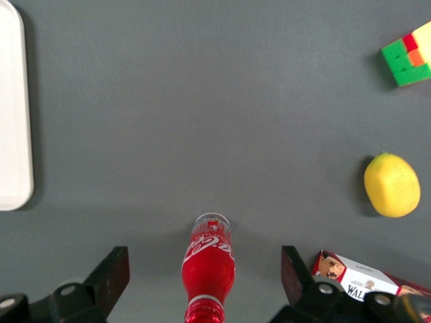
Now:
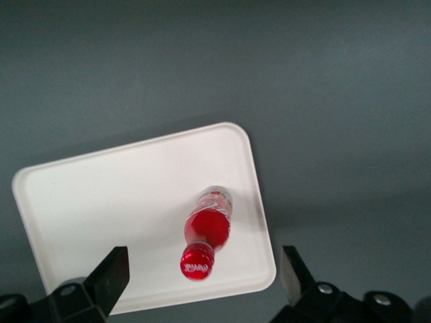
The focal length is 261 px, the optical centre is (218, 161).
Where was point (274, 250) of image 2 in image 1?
[39, 170]
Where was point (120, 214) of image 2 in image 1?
out of view
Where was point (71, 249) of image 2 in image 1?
out of view
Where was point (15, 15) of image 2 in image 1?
out of view
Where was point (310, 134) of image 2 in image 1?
[102, 40]
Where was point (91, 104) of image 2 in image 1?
out of view
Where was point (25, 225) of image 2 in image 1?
out of view
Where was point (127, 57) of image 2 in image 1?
out of view
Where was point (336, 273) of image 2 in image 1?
[106, 213]
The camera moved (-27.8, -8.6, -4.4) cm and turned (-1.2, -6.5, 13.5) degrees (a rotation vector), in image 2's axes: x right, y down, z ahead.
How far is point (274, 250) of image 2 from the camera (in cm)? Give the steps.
Match in image 1: (39, 170)
Lens distortion: small
With the camera's turn undone = (39, 170) rotated by (1.2, 6.5, -13.5) degrees = (85, 200)
Parallax in x = 85 - 274 = -189 px
Pixels from centre = 85 - 218 = -133 px
Depth = (focal length × move right - pixels from centre × move ahead) / parallax = (261 × (-27.8) - (-133) × (-4.4)) / (-189) = (-7255.8 - 585.2) / (-189) = -7841 / (-189) = 41.5 cm
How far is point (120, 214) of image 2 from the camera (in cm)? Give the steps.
Match in image 1: out of view, so can't triangulate
Estimated depth ≈ 41.4 cm
